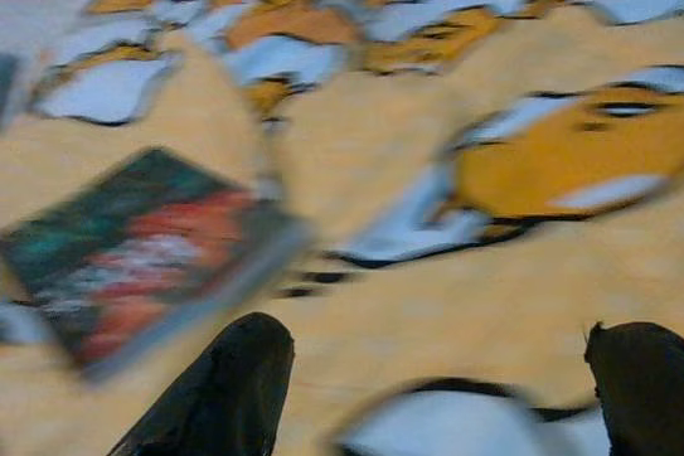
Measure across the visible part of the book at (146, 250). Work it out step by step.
Real size ≈ 12.9 cm
Edge pixels: (40, 313), (249, 191)
Size in the image = √((249 - 40)² + (313 - 191)²) = 242 px
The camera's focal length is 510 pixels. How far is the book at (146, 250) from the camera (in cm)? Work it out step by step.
Depth = focal length · real size / size in the image = 510 · 12.9 / 242 = 27.2 cm
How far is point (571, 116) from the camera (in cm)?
29.4
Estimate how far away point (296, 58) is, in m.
0.47
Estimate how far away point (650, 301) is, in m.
0.20
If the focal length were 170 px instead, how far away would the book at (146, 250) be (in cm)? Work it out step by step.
Depth = focal length · real size / size in the image = 170 · 12.9 / 242 = 9.1 cm
